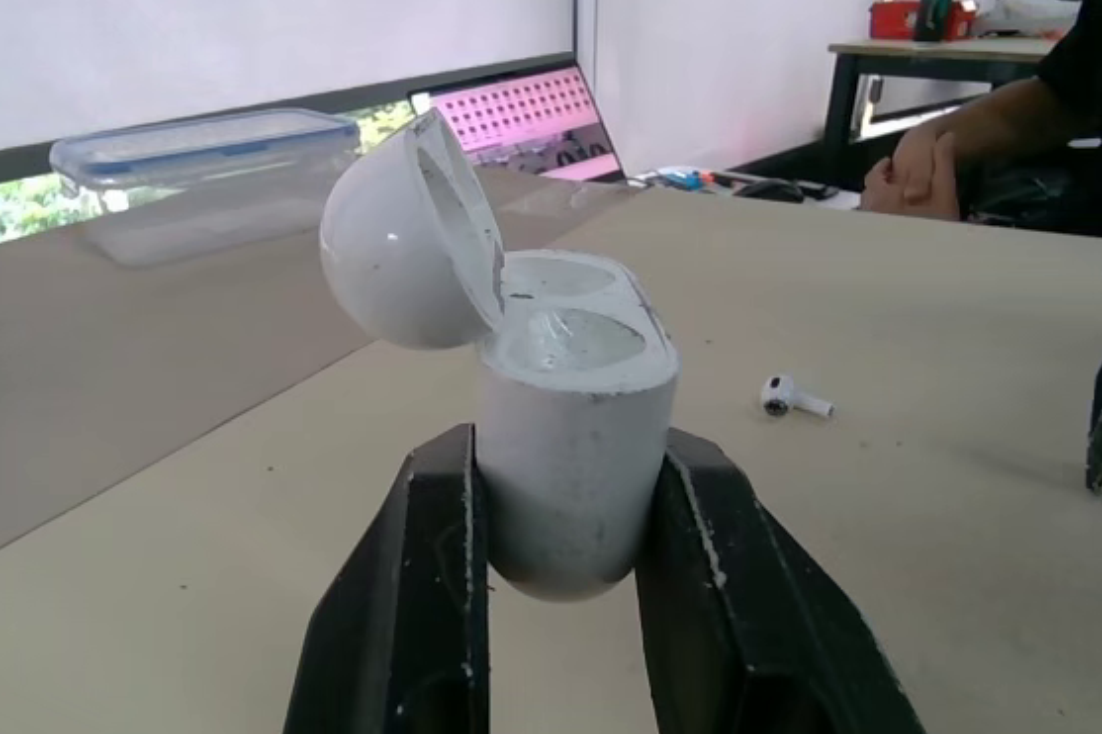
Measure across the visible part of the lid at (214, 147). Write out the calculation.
Physical span ≈ 20.7 cm
Endpoints: (55, 168), (357, 130)
Apparent span = √((357 − 55)² + (168 − 130)²) = 304 px
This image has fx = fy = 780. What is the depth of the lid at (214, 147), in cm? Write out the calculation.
Distance = focal length × physical span / apparent span = 780 × 20.7 / 304 = 53.1 cm
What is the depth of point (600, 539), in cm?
8.0
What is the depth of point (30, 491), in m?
0.286
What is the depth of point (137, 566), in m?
0.248
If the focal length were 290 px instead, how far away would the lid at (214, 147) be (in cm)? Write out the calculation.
Distance = focal length × physical span / apparent span = 290 × 20.7 / 304 = 19.7 cm
